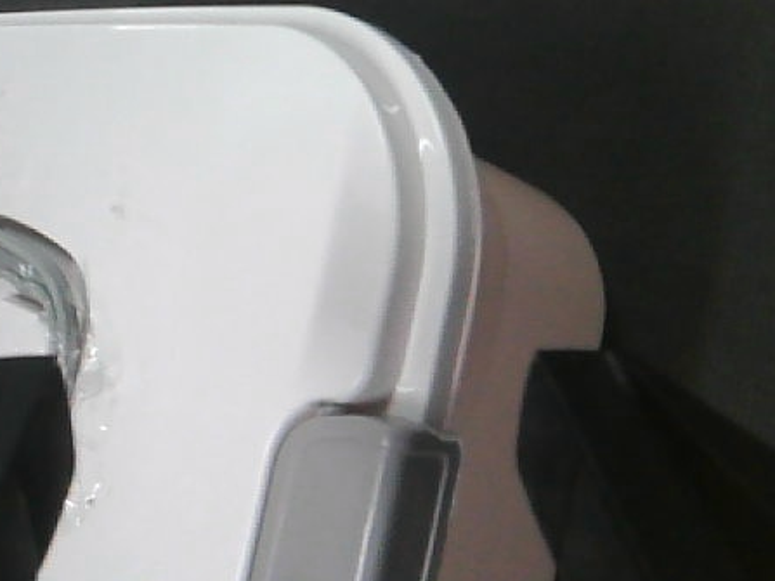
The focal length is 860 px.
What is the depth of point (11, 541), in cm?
8.8
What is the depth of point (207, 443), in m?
0.194
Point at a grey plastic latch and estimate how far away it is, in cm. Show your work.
Location: (358, 503)
Edge pixels: (264, 510), (439, 545)
Size in the image = sqrt((439 - 264)^2 + (545 - 510)^2) = 178 px
True size ≈ 3.5 cm
Distance = focal length * true size / size in the image = 860 * 3.5 / 178 = 16.9 cm
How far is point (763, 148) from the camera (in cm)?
26.5
